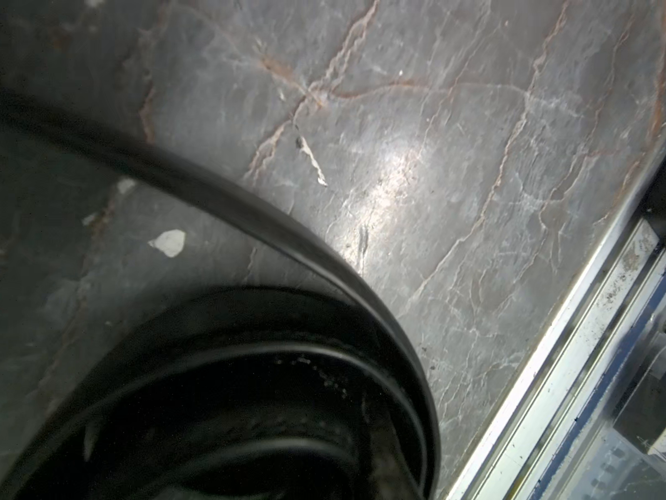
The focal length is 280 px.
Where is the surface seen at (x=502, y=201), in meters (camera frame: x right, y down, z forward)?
(0.067, -0.018, 0.105)

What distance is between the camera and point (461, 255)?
0.347ft

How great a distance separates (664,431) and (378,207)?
0.182 meters

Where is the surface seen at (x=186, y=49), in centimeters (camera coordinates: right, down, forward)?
(-3.7, -4.7, 7.2)

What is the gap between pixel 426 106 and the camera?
90mm

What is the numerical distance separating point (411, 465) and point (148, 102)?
130 millimetres

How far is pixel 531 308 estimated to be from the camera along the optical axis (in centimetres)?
12.1

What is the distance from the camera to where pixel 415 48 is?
0.279 ft

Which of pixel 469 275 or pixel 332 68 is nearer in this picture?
pixel 332 68

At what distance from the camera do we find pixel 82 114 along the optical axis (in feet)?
0.231

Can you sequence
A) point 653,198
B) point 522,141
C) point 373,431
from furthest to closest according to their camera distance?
point 653,198, point 522,141, point 373,431

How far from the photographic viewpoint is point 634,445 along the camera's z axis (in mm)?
139

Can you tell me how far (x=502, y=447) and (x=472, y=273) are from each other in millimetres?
93

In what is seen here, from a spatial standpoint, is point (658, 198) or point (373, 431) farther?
point (658, 198)

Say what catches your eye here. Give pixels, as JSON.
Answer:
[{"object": "belt coil", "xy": [278, 346]}]

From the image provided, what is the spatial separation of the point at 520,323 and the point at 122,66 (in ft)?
0.531

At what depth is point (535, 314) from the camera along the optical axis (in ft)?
0.403

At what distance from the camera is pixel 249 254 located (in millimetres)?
87
